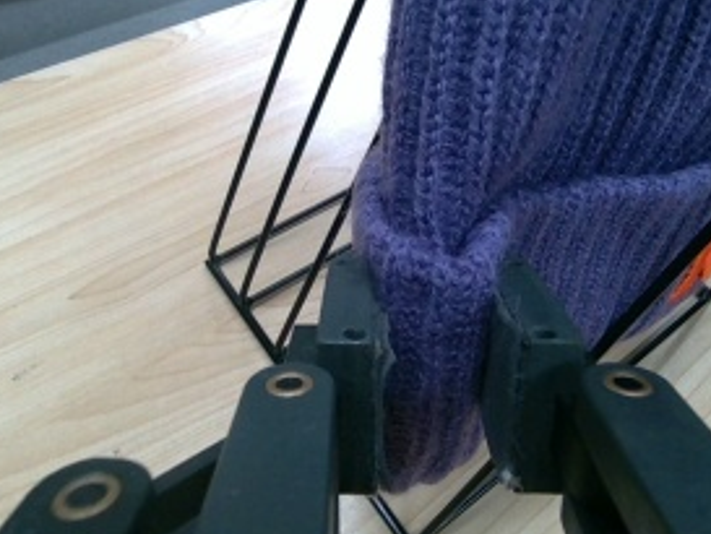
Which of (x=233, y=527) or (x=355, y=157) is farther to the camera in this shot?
(x=355, y=157)

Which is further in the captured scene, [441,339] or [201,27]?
[201,27]

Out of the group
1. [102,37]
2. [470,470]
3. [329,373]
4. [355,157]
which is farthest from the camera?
[102,37]

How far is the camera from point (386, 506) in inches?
8.30

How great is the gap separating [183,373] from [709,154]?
207mm

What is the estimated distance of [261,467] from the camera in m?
0.057

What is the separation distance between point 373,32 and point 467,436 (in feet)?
1.172

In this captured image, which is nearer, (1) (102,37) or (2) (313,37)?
(2) (313,37)

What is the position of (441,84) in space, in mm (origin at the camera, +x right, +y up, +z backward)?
(11, 24, -73)

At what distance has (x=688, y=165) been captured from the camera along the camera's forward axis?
0.103 metres

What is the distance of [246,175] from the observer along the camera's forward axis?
0.311 m

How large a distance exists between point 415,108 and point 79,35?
61.28 inches

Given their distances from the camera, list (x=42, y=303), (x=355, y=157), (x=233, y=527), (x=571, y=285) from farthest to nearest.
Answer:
1. (x=355, y=157)
2. (x=42, y=303)
3. (x=571, y=285)
4. (x=233, y=527)

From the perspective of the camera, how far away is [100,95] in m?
0.348

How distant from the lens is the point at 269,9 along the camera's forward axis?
0.411 m

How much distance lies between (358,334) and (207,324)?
19.2 cm

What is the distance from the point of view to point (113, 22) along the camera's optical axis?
1406 mm

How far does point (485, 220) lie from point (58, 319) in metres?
0.231

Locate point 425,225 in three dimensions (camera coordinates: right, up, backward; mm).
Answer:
(10, 6, -81)

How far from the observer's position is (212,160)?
31.8 centimetres

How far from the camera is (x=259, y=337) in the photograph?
249mm

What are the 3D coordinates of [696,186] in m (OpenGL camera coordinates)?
(0.063, 0.015, -0.102)

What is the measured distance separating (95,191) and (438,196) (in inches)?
10.60
